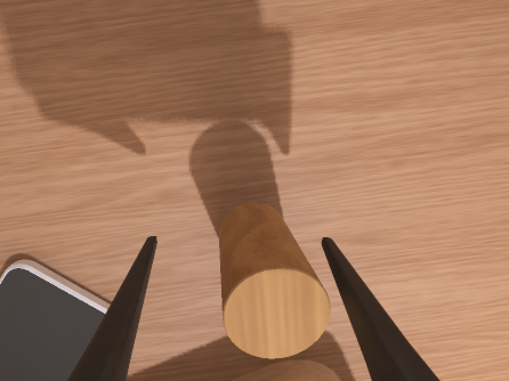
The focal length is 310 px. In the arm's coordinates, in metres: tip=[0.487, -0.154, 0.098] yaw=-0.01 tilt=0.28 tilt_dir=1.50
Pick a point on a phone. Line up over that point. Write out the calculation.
Phone: pixel (19, 343)
Going straight down, the gripper lands at: (232, 202)
Offset right in the image ≈ -0.130 m
Offset up in the image ≈ -0.089 m
Image right, in the arm's axes = (cos(yaw), sin(yaw)) = (cos(-0.01), sin(-0.01)) = (1.000, -0.010)
Image up, in the arm's axes = (-sin(yaw), cos(yaw)) = (0.010, 1.000)
Move = offset right × image right + offset up × image up = -0.130 × (1.000, -0.010) + (-0.089) × (0.010, 1.000) = (-0.131, -0.088) m
Goal = tip + move = (0.487, -0.154) + (-0.131, -0.088) = (0.356, -0.242) m
Distance to move = √((-0.131)² + (-0.088)²) = 0.158 m
Already lined up (within 0.02 m)? 0.158 ≥ 0.02, so no
